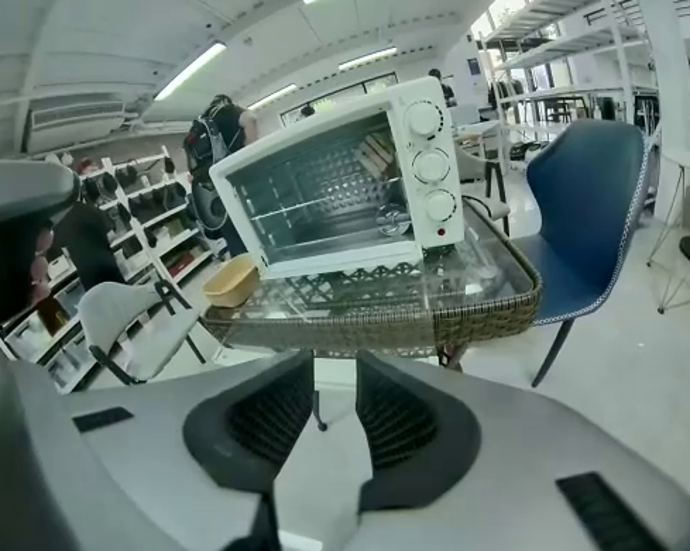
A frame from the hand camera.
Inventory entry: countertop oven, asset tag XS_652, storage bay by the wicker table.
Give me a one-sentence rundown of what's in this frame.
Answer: A gripper's view of a countertop oven on a glass-topped wicker table, with chairs around it and shelving and people in the background.
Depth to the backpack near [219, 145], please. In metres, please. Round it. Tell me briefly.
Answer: About 1.2 metres from the camera.
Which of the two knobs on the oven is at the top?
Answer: The oven has three knobs, not two, and the top one is the one nearest its upper right corner.
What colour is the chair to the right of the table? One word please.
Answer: Blue
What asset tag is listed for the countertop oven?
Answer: The asset tag listed is XS_652.
